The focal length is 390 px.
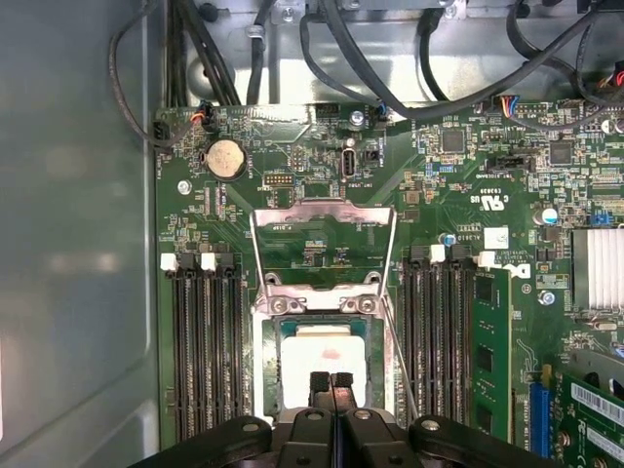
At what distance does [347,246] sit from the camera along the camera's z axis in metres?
0.209

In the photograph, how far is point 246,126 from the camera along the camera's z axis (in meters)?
0.211

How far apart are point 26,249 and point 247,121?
126 mm

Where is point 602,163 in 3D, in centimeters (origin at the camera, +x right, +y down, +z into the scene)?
(15.8, -4.0, 20.6)

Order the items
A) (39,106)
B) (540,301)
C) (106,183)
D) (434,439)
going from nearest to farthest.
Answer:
(434,439) → (39,106) → (106,183) → (540,301)

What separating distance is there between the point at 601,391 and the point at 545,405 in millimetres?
41

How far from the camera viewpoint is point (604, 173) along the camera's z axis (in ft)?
0.677

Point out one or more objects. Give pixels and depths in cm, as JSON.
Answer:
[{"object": "small flat silver-grey cpu", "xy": [321, 356], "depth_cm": 20.0}, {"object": "thin silvery windowed cpu cover", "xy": [321, 207], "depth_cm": 15.9}]

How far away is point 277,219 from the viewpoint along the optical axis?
161 mm

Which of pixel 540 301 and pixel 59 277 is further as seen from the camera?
pixel 540 301

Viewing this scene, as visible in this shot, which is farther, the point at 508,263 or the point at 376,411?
the point at 508,263

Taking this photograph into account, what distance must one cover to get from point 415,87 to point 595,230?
0.123m

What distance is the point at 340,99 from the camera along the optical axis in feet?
0.725

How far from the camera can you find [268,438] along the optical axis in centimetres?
10.4

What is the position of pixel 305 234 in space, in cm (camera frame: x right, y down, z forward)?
(-0.2, -0.2, 20.9)

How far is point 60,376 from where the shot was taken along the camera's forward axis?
0.136 m

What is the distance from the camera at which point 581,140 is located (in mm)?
207

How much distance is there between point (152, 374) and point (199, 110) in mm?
141
